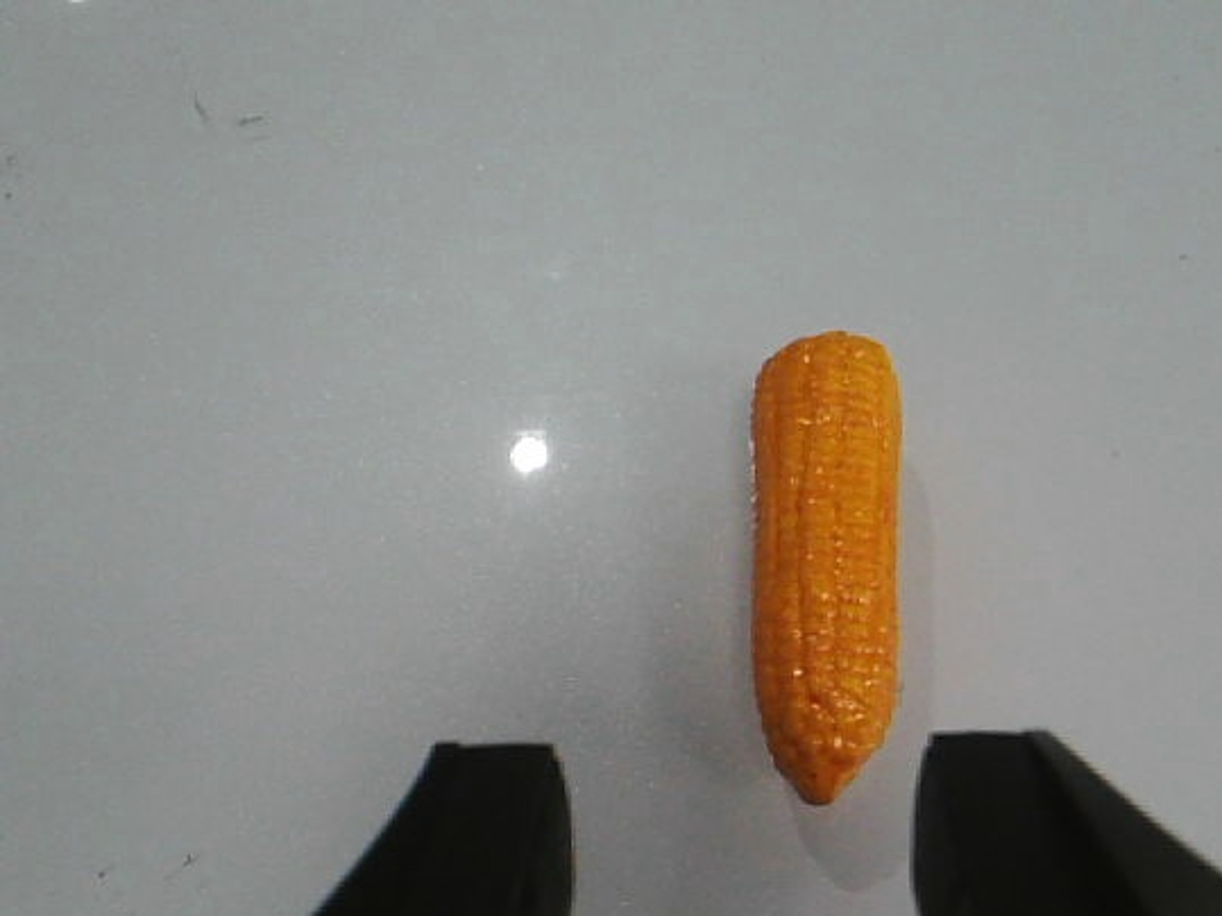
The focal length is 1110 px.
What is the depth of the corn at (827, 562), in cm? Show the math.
Actual span ≈ 13.2 cm
Edge pixels: (827, 334), (827, 801)
Span in the image = 801 - 334 = 467 px
Depth = focal length × actual span / span in the image = 1110 × 13.2 / 467 = 31.4 cm
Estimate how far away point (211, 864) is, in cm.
30.7
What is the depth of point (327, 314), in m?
0.393
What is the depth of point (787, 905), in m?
0.296
